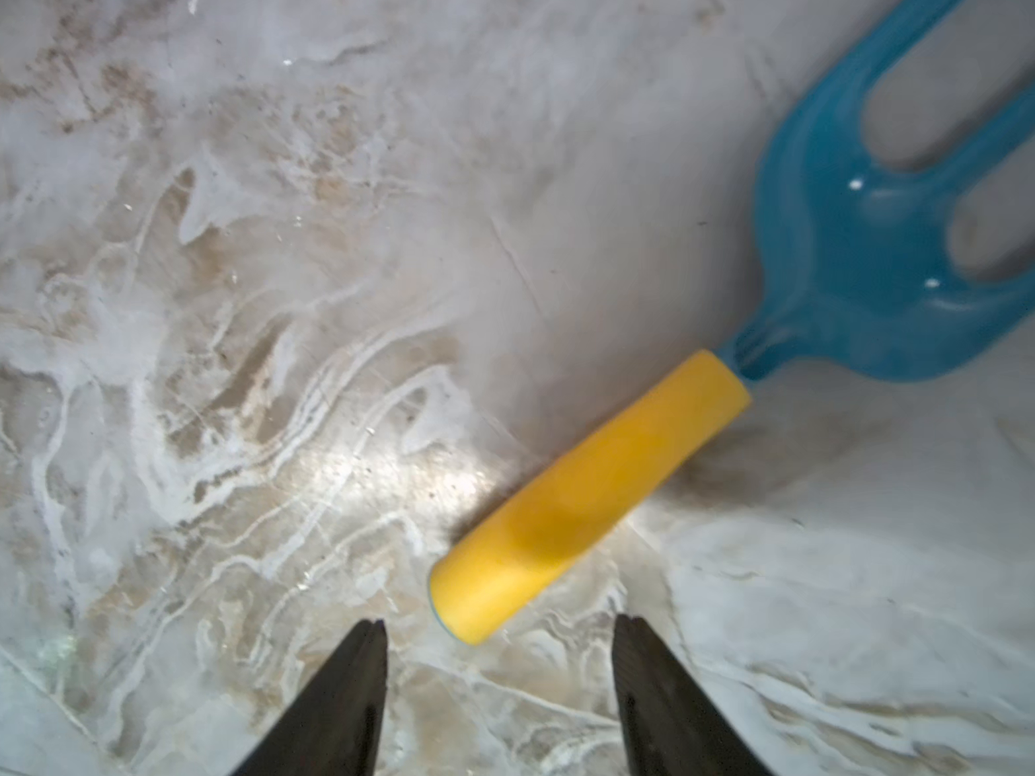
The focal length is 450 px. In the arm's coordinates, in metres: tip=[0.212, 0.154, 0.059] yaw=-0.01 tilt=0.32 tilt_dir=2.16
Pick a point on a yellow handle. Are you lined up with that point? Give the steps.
Yellow handle: pixel (518, 551)
Where the gripper would land: (523, 563)
Gap right in the image ≈ -0.001 m
Gap up in the image ≈ 0.003 m
Image right, in the arm's axes = (cos(yaw), sin(yaw)) = (cos(-0.01), sin(-0.01)) = (1.000, -0.010)
Image up, in the arm's axes = (-sin(yaw), cos(yaw)) = (0.010, 1.000)
Move = gap right × image right + gap up × image up = -0.001 × (1.000, -0.010) + 0.003 × (0.010, 1.000) = (-0.001, 0.003) m
Goal = tip + move = (0.212, 0.154) + (-0.001, 0.003) = (0.211, 0.157) m
Length of the move = √((-0.001)² + 0.003²) = 0.003 m
Lined up (within 0.02 m)? 0.003 < 0.02, so yes
